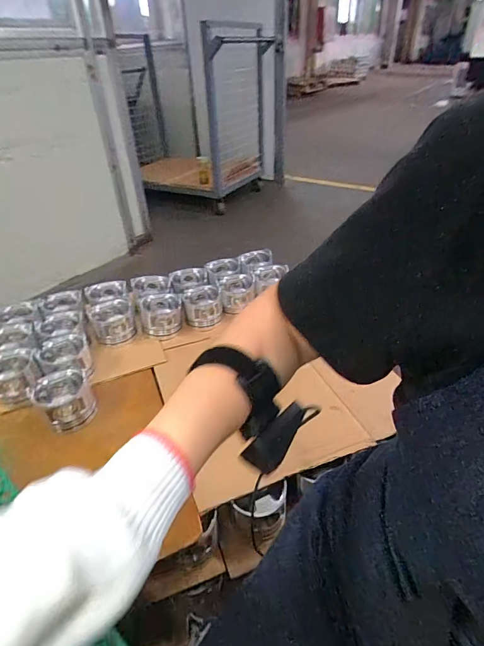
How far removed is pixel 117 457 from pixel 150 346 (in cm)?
80.5

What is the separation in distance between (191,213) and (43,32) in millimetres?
1313

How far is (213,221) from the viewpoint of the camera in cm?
278.4

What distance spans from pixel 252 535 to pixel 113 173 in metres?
1.950

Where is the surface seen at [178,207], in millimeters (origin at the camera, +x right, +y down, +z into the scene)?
(-449, -815, 2641)

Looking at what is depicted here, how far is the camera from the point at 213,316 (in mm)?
1042

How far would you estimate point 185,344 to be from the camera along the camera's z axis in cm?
101.4

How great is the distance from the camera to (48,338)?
91.1 cm

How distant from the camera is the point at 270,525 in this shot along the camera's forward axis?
660 mm

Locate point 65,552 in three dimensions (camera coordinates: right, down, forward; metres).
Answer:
(-0.092, 0.120, 0.195)

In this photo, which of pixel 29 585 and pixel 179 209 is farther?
pixel 179 209

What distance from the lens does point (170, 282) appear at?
3.759 ft

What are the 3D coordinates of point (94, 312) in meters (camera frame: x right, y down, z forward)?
(-0.402, -0.028, 1.014)

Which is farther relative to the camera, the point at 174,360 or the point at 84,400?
the point at 174,360

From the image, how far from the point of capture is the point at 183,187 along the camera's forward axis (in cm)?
274.2

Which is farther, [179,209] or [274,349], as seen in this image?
[179,209]

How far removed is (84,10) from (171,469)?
2.079 m

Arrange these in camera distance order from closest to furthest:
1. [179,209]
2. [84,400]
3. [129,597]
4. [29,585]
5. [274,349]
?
[29,585] → [129,597] → [274,349] → [84,400] → [179,209]

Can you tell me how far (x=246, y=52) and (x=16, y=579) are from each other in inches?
112.46

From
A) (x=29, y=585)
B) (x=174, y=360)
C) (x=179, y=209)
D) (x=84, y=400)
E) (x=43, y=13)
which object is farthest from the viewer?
(x=179, y=209)

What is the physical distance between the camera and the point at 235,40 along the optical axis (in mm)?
2206

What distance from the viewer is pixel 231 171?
2.609 meters

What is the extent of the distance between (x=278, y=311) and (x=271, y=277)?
81.3 centimetres
